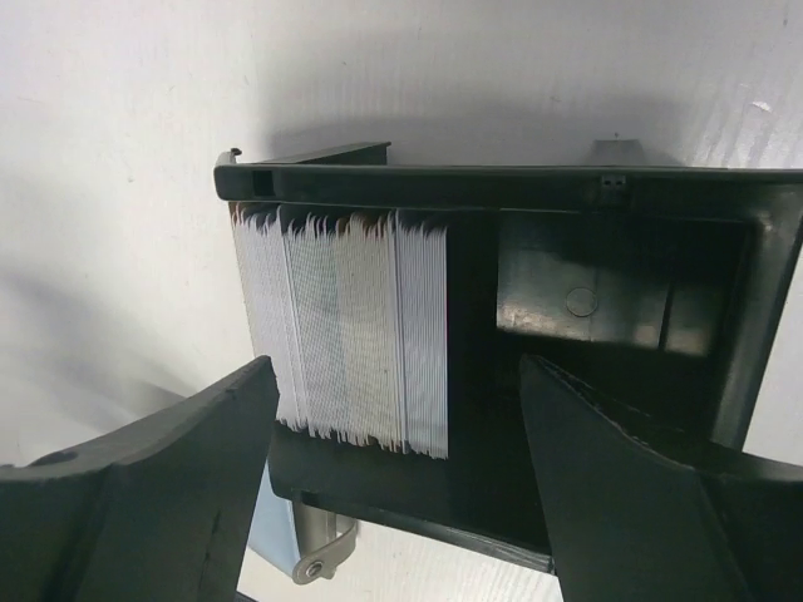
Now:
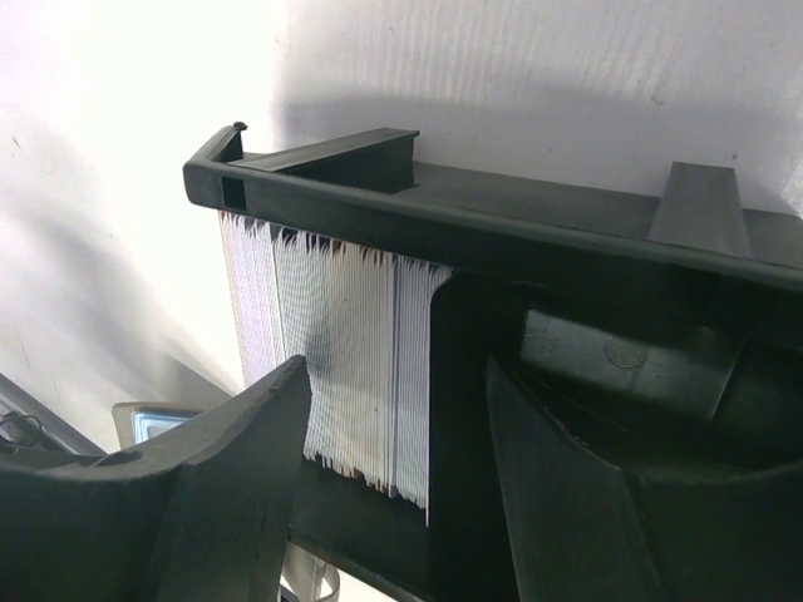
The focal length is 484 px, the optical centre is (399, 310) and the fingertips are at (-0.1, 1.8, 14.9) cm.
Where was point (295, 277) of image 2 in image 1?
[305, 261]
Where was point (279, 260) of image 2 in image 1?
[289, 250]
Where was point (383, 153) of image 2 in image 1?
[364, 156]
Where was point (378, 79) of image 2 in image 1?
[337, 106]
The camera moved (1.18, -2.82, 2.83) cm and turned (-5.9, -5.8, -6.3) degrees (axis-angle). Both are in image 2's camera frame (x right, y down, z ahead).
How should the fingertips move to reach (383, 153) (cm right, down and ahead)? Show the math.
In image 1: (364, 156)
Lens distortion: small
Corrected for the turn = (364, 156) rotated by (5.9, 5.8, 6.3) degrees = (433, 99)
Shift in y = 99 - 153 = -54 px
Pixels from centre = 99 - 310 = -211 px
Depth = (focal length * move down - pixels from centre * move ahead) / shift = (484 * (-2.82) - (-211) * 2.83) / (-54) = (-1364.88 - (-597.13)) / (-54) = -767.75 / (-54) = 14.2 cm
Right of the camera = (x - centre x) * depth / focal length = (383 - 399) * 14.2 / 484 = -0.5 cm
Down from the camera = (y - centre y) * depth / focal length = (153 - 310) * 14.2 / 484 = -4.6 cm
Offset = (right, down, depth) - fingertips = (-0.5, -4.6, 14.2) - (-0.1, 1.8, 14.9) = (-0.4, -6.4, -0.7) cm
Between the fingers? no
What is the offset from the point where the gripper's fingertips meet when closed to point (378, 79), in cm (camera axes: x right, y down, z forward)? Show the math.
In image 1: (337, 106)
Lens distortion: small
Corrected for the turn = (337, 106) rotated by (5.9, 5.8, 6.3) degrees = (411, 43)
Shift in y = 43 - 79 = -36 px
Pixels from centre = 43 - 310 = -267 px
Depth = (focal length * move down - pixels from centre * move ahead) / shift = (484 * (-2.82) - (-267) * 2.83) / (-36) = (-1364.88 - (-755.61)) / (-36) = -609.27 / (-36) = 16.9 cm
Right of the camera = (x - centre x) * depth / focal length = (378 - 399) * 16.9 / 484 = -0.7 cm
Down from the camera = (y - centre y) * depth / focal length = (79 - 310) * 16.9 / 484 = -8.1 cm
Offset = (right, down, depth) - fingertips = (-0.7, -8.1, 16.9) - (-0.1, 1.8, 14.9) = (-0.6, -9.9, 2.0) cm
Between the fingers? no
